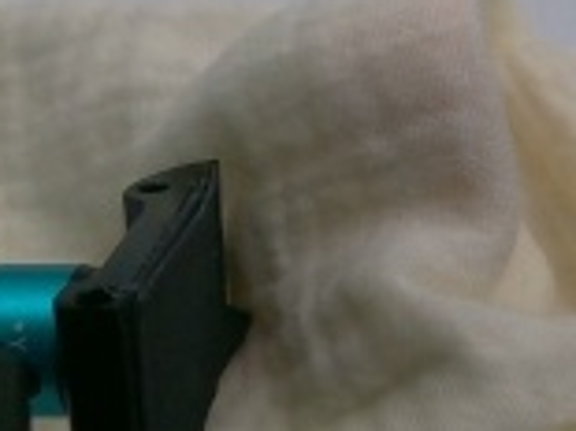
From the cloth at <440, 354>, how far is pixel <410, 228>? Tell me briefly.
Straight line: 15 mm.
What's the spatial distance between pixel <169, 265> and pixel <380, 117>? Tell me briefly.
29 mm or so.
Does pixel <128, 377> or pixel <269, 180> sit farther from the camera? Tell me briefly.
The more distant is pixel <269, 180>.
